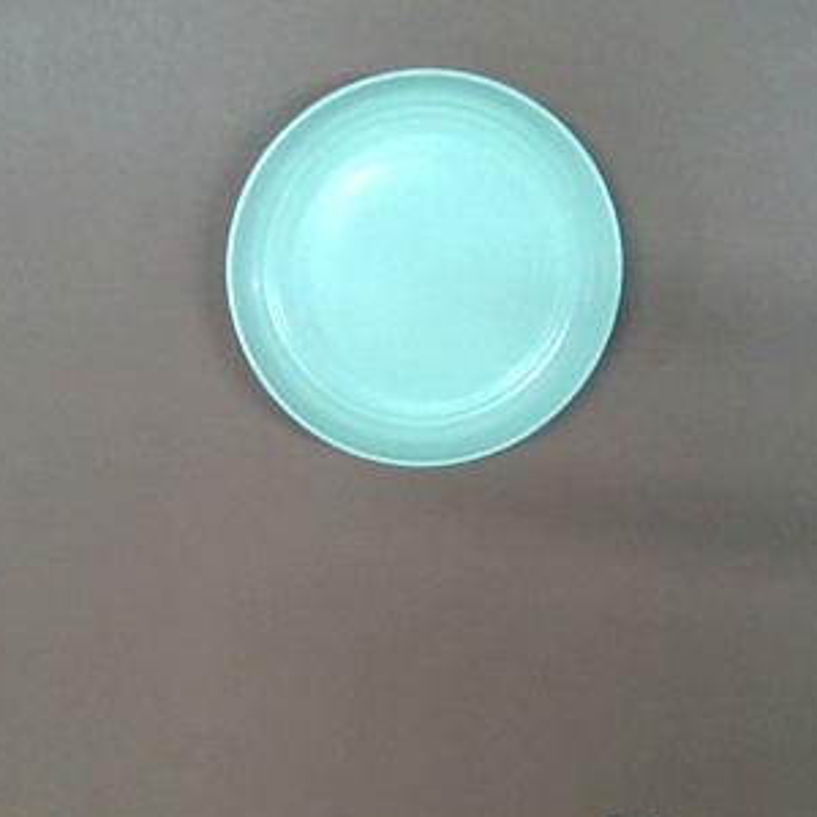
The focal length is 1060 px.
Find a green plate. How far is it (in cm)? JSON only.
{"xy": [423, 246], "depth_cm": 54.9}
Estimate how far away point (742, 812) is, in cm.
65.0
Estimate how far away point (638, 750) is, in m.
0.64
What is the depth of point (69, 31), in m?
0.53
